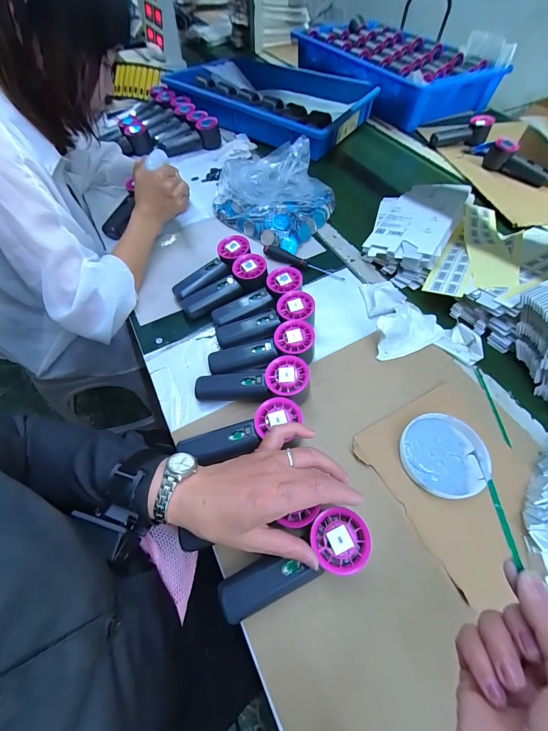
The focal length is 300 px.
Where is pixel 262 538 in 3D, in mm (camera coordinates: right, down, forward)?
(-10, 155, 270)

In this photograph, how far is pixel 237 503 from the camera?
0.841ft

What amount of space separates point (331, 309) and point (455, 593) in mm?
404

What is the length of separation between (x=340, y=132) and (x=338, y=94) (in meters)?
0.301

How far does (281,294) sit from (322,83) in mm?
959

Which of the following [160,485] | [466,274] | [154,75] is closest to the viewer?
[160,485]

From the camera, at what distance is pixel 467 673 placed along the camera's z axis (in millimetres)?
210

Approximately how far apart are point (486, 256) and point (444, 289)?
0.125 meters

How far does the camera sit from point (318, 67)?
3.340 ft

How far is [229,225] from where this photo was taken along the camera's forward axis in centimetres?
63.5

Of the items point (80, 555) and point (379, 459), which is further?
point (379, 459)

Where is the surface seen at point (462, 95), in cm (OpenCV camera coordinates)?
(57.3, -82.0, 91.3)

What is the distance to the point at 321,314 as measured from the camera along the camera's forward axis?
0.520m

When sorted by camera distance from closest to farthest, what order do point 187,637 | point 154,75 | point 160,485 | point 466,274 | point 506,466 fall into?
1. point 160,485
2. point 506,466
3. point 187,637
4. point 466,274
5. point 154,75

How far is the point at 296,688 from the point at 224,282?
683mm

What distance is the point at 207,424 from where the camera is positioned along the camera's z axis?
0.415 m

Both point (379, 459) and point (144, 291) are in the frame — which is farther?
point (144, 291)

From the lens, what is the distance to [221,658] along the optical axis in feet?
1.380

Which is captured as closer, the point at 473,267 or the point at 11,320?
the point at 473,267

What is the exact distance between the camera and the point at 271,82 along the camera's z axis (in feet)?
3.308

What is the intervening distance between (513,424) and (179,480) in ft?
1.426

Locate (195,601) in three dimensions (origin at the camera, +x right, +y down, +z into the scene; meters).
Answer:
(-0.120, 0.359, 0.458)

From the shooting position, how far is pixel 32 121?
17.43 inches
